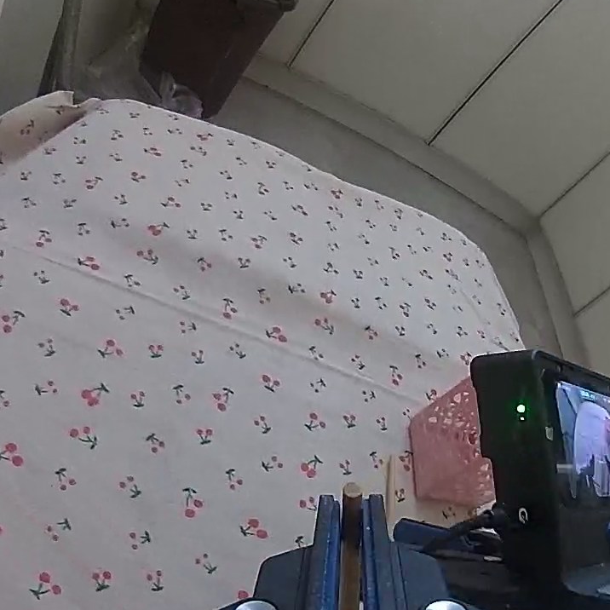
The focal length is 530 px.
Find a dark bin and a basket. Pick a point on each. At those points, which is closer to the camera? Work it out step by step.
Dark bin: pixel (219, 9), depth ≈ 69.8 cm
Basket: pixel (451, 467), depth ≈ 36.3 cm
Comparison: 36.3 < 69.8
Answer: basket
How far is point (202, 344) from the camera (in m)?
0.355
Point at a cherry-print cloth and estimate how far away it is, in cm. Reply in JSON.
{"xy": [143, 332], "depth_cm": 33.3}
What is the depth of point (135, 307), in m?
0.338
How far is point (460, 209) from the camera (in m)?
1.332
